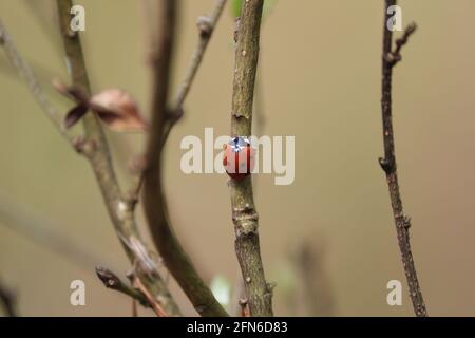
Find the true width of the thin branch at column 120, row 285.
0.2 centimeters

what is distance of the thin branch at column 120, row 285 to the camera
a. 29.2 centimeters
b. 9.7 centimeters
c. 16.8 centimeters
c.

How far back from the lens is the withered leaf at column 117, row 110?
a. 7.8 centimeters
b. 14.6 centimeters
b.

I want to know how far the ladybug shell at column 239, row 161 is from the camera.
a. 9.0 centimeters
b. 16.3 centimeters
b.

